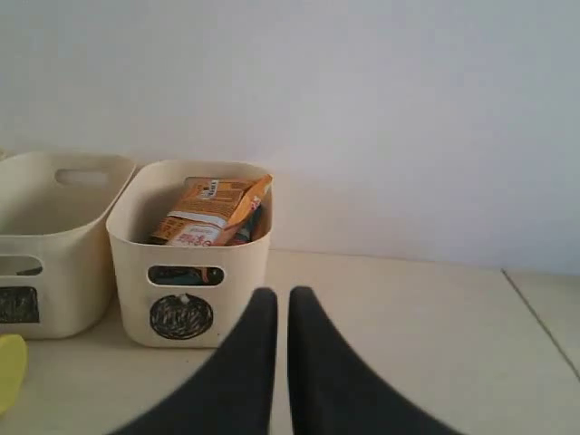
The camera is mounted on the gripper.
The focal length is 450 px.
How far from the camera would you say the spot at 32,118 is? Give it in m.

Maybe 0.640 m.

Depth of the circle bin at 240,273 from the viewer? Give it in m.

Approximately 0.467 m.

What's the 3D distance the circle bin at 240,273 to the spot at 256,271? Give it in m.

Estimated: 0.026 m.

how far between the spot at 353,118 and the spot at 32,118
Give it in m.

~0.455 m

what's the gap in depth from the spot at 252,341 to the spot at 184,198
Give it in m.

By about 0.539 m.

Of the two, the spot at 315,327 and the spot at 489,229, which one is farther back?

It's the spot at 489,229.

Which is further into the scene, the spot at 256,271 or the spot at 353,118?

The spot at 353,118 is the farther one.

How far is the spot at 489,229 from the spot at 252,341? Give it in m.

My estimate is 0.697 m.

